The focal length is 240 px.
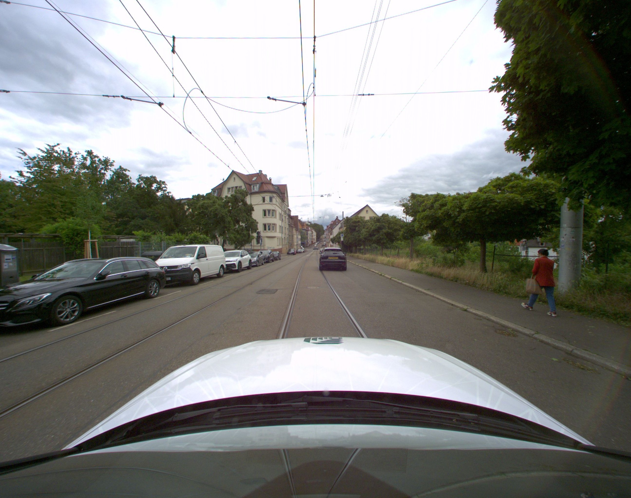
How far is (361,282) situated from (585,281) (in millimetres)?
6915

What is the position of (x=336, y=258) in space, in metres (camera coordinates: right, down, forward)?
(1.13, 0.74, 16.06)

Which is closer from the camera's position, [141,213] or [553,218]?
[553,218]

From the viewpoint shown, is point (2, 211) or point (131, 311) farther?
point (2, 211)

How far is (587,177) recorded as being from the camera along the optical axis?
345 cm

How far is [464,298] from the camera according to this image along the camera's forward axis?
7377mm

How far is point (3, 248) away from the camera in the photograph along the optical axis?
723 cm

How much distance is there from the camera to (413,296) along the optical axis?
804 centimetres

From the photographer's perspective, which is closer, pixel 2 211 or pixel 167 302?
pixel 167 302

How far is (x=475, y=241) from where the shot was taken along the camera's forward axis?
984 centimetres

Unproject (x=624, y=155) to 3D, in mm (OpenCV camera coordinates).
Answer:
(4376, -1309, 3396)

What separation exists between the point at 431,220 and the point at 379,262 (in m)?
13.0

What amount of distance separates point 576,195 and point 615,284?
3548mm

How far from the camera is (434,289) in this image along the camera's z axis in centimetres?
910

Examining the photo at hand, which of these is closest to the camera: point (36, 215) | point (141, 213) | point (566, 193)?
point (566, 193)

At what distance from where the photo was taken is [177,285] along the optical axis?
11287mm

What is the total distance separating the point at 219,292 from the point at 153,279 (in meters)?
2.39

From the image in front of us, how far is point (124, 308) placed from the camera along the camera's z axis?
6.70 meters

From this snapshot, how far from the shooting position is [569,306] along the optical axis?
5879 millimetres

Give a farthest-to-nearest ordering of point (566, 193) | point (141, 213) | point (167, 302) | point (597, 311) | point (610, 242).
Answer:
point (141, 213) > point (610, 242) > point (167, 302) > point (597, 311) > point (566, 193)

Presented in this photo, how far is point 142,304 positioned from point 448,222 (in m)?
10.7

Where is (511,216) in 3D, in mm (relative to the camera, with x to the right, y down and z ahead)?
(6391, -1013, 7881)

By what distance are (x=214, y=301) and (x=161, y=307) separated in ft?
4.27
